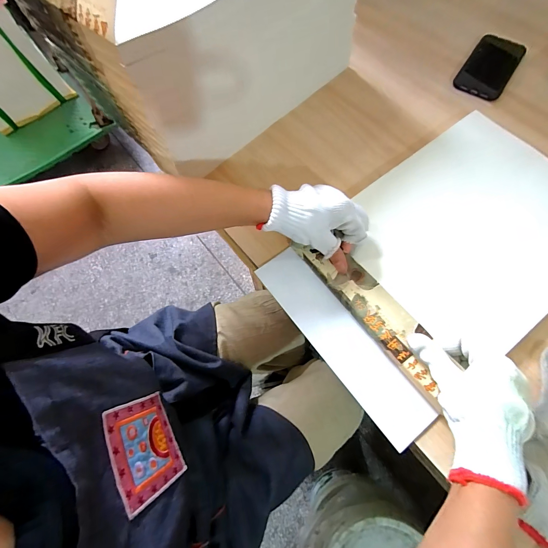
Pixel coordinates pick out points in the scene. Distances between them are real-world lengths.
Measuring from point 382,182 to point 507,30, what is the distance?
0.433 metres

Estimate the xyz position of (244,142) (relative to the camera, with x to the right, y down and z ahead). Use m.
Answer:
(-0.047, -0.209, 0.472)

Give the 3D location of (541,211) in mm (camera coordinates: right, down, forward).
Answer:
(355, -82, 393)

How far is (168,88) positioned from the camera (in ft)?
1.054

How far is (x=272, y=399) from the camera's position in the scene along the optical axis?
0.509m

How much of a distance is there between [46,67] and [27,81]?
104 mm

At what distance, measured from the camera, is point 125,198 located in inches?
12.26

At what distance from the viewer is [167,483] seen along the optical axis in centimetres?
26.7

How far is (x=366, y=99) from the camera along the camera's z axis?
0.500 meters

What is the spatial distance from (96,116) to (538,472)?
1763 millimetres

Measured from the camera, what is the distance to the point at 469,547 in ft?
0.705

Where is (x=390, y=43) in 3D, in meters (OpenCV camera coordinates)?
(0.221, -0.437, 0.564)

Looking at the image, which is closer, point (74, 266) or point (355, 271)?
point (355, 271)

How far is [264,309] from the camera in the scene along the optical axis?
1.756ft

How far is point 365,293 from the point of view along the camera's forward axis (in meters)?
0.361

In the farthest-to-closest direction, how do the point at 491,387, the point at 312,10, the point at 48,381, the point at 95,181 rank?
the point at 312,10 → the point at 95,181 → the point at 491,387 → the point at 48,381

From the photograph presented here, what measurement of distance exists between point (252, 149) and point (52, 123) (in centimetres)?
146.8

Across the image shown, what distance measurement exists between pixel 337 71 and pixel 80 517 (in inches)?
25.75

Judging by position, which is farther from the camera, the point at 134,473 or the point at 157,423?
the point at 157,423

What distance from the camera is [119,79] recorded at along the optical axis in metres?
0.304

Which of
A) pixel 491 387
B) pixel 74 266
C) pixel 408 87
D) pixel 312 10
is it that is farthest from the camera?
pixel 74 266

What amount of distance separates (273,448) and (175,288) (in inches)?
37.17

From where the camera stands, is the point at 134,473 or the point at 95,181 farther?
the point at 95,181
